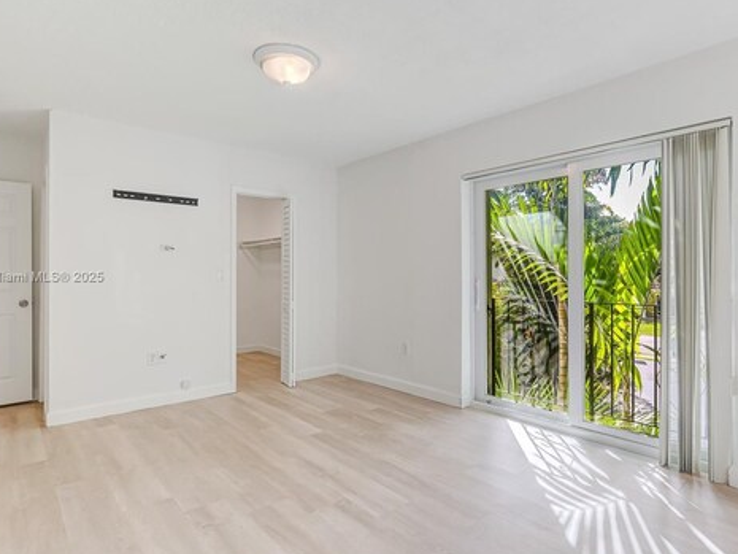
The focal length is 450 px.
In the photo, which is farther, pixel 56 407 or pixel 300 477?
pixel 56 407

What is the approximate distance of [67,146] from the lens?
12.9 ft

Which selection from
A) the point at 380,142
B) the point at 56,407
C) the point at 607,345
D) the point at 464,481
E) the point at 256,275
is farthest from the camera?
the point at 256,275

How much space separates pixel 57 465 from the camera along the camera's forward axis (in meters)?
3.03

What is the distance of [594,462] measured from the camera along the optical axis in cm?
276

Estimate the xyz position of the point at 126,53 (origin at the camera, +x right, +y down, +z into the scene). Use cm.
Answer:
(-144, -134, 284)

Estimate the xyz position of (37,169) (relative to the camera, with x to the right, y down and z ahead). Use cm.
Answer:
(-324, -106, 476)

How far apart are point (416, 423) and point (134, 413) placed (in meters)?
2.47

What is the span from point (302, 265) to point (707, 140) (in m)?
4.00

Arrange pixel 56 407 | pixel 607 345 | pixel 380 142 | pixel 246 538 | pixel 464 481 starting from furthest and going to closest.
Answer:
1. pixel 380 142
2. pixel 56 407
3. pixel 607 345
4. pixel 464 481
5. pixel 246 538

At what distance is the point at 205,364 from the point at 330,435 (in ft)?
6.04

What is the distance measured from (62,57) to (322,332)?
352 cm

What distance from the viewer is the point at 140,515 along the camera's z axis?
7.74 feet

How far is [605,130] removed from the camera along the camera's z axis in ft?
9.79

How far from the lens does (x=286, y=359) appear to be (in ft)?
16.5

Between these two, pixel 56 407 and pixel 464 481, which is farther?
pixel 56 407

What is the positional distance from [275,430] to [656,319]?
2.85m

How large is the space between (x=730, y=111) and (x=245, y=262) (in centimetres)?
655

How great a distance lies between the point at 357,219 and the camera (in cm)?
532

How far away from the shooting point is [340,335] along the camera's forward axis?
5.58 m

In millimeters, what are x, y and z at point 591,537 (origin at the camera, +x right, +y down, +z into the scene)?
(1017, 1188, 1973)

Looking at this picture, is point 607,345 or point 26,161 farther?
point 26,161

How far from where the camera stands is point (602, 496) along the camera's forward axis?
2337 millimetres
